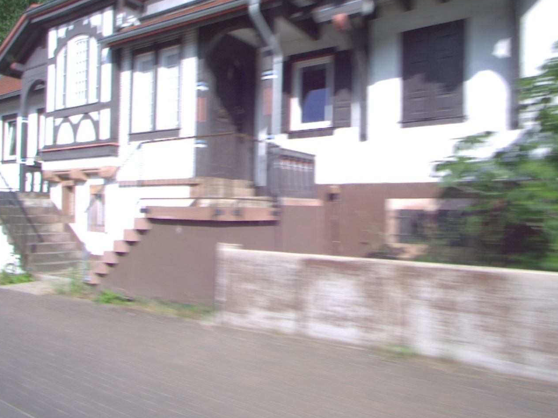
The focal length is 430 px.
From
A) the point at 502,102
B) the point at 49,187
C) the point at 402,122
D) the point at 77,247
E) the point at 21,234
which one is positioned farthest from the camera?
the point at 49,187

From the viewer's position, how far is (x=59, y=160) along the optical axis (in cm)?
975

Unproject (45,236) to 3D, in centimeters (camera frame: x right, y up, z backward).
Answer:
(-486, -54, -941)

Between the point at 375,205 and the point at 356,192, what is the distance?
0.41 meters

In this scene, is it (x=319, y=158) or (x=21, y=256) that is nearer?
(x=319, y=158)

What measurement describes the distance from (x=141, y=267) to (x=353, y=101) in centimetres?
440

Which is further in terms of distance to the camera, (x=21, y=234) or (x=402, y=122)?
(x=21, y=234)

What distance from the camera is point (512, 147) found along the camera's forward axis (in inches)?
204

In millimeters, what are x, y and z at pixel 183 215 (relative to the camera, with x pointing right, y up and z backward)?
(-1313, -91, -6136)

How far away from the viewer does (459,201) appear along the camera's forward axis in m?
6.42

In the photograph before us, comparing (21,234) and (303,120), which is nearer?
(21,234)

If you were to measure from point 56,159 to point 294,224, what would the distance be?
5.85m

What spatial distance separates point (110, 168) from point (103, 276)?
7.75 ft

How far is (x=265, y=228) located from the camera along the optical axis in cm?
643

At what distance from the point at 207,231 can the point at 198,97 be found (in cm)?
275

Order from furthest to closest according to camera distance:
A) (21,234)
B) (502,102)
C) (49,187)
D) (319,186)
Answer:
(49,187)
(21,234)
(319,186)
(502,102)

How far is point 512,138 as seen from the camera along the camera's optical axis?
6.05 meters

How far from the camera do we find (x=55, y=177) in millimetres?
9924

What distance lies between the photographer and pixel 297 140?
8.26 meters

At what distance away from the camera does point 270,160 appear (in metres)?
6.51

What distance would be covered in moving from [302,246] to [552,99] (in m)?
4.20

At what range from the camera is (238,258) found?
4.91 metres

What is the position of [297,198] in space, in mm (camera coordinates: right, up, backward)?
(332, 177, -7405)
